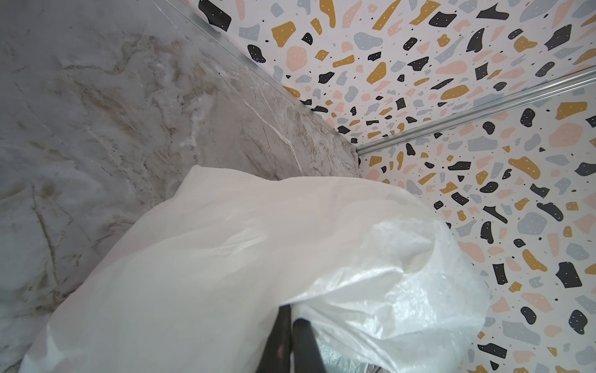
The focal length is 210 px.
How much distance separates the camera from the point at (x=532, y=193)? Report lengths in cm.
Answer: It's about 58.4 centimeters away.
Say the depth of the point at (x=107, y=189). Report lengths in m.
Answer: 0.235 meters.
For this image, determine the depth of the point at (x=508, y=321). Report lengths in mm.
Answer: It's 592 millimeters away.
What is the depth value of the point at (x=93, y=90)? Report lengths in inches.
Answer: The point at (x=93, y=90) sits about 9.3 inches away.
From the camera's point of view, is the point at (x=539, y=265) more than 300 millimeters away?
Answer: Yes
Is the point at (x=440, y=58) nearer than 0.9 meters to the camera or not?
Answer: Yes
